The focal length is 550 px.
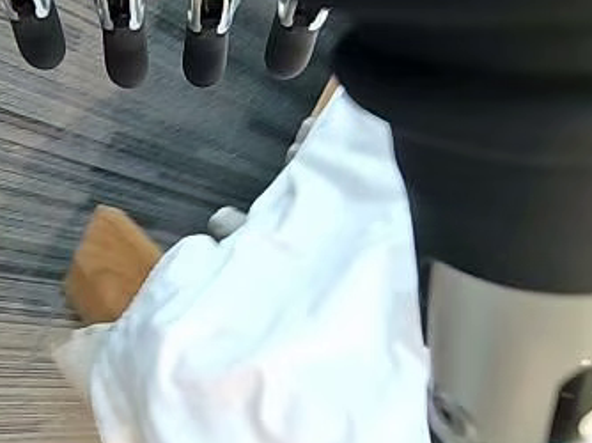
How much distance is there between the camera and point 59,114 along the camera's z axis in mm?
667

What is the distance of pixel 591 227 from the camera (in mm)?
70

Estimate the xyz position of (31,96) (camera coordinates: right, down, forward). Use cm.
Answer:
(-32.4, -15.3, 63.5)

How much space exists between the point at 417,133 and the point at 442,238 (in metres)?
0.017

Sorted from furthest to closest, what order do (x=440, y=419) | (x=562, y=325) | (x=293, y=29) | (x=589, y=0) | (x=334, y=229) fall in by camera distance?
(x=334, y=229) → (x=293, y=29) → (x=440, y=419) → (x=562, y=325) → (x=589, y=0)

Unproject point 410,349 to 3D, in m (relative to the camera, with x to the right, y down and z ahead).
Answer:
(0.064, 0.073, 0.339)

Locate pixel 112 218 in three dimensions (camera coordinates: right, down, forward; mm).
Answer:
(-257, -3, 750)

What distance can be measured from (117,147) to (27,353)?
0.335m

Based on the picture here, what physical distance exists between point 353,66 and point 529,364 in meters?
0.049

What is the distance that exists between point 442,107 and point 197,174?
807 millimetres

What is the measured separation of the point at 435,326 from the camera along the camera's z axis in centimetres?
9.6

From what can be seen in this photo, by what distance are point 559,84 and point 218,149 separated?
2.690ft

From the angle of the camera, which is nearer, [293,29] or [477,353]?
[477,353]

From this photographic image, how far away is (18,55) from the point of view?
1.991ft

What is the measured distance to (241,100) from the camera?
848mm

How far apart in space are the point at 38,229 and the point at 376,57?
28.93 inches

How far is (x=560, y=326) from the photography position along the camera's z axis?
3.19 inches

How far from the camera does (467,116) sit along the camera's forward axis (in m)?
0.065

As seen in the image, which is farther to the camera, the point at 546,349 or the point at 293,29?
the point at 293,29

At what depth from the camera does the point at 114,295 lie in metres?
0.701

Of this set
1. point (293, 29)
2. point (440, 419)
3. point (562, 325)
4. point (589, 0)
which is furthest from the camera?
point (293, 29)

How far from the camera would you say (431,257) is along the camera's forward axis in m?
0.087

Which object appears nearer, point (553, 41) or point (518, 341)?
point (553, 41)
